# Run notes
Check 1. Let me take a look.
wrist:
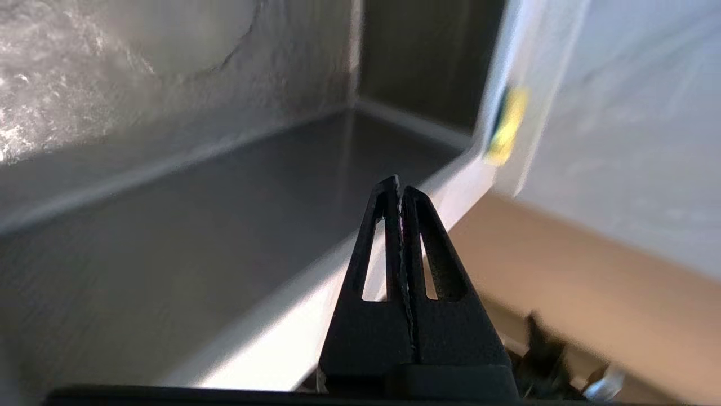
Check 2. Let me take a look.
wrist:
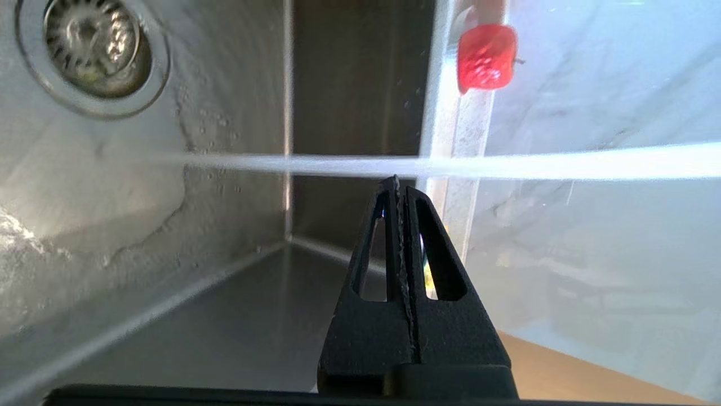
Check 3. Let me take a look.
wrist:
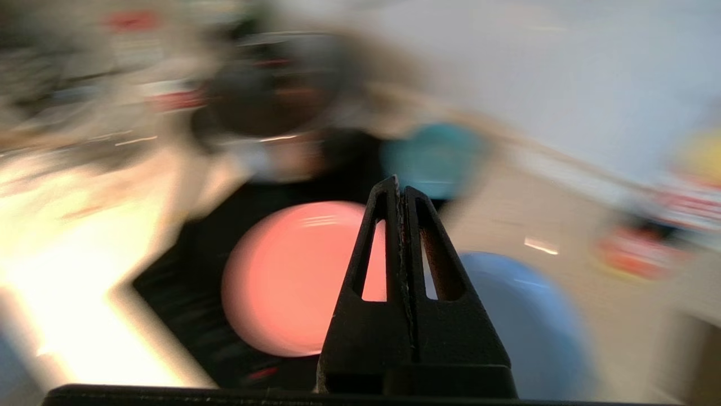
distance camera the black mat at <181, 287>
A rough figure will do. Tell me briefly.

Roughly 494 millimeters.

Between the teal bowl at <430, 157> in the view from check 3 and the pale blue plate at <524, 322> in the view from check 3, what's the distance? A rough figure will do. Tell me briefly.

approx 266 millimeters

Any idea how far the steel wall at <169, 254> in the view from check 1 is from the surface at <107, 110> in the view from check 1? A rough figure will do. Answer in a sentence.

It's about 148 millimeters.

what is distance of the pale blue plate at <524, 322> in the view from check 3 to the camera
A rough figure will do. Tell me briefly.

Somewhere near 407 millimeters.

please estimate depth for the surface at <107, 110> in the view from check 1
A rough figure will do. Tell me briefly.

Close to 321 millimeters.

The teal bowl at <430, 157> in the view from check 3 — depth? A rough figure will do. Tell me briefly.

Somewhere near 559 millimeters.

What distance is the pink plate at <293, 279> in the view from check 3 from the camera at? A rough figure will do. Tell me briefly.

Maybe 470 millimeters.

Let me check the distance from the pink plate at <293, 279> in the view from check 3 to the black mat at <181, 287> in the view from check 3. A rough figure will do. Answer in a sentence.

They're about 161 millimeters apart.

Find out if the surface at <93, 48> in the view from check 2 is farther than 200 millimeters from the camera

yes

